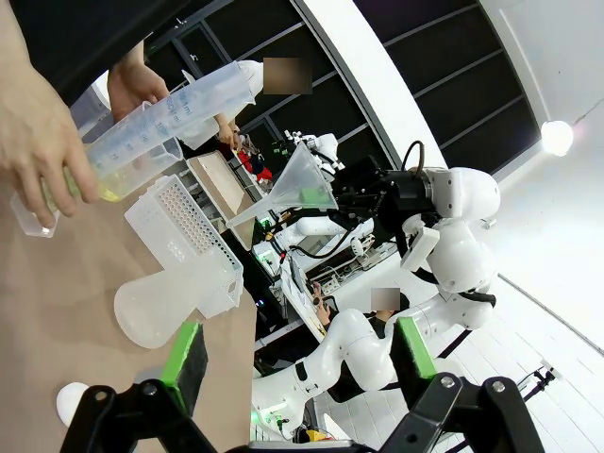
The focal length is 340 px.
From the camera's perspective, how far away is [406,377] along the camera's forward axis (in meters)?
0.120

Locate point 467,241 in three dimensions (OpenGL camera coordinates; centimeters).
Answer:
(27.9, -1.4, -51.9)

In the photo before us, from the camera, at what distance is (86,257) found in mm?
417

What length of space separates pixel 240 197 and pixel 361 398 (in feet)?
6.839

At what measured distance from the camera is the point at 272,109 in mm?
4180

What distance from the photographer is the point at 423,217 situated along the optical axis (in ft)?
1.485

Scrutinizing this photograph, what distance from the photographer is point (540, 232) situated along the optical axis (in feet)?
10.652

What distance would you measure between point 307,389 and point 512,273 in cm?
311.4

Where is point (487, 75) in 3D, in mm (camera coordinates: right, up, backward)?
(2880, 2406, -4273)

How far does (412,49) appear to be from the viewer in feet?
13.408

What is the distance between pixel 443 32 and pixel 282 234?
13.574ft

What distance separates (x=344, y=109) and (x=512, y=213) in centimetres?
265.1

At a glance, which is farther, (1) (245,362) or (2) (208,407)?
(1) (245,362)

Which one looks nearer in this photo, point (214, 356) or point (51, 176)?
point (51, 176)

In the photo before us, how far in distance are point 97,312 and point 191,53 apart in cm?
454.2

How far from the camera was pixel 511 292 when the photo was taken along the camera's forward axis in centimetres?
287.5

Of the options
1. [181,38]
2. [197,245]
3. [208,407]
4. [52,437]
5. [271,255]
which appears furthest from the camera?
[181,38]

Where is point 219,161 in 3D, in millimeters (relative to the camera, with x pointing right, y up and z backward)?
(-585, 522, -2439)

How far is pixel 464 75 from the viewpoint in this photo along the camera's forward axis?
13.943 ft

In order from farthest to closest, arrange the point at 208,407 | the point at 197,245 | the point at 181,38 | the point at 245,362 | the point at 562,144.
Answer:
the point at 181,38
the point at 562,144
the point at 197,245
the point at 245,362
the point at 208,407

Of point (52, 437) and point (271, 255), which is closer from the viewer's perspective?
point (52, 437)

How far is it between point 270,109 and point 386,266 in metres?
2.709

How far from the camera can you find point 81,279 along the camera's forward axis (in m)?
0.384
